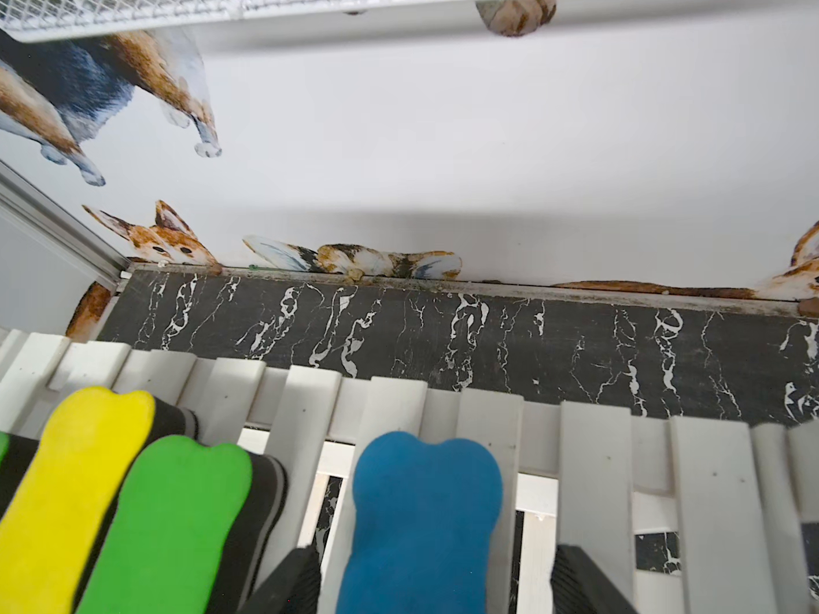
What three-part shift, in the hand's frame, reaches the blue eraser at (421, 533)?
left by 0.009 m, up by 0.004 m, forward by 0.006 m

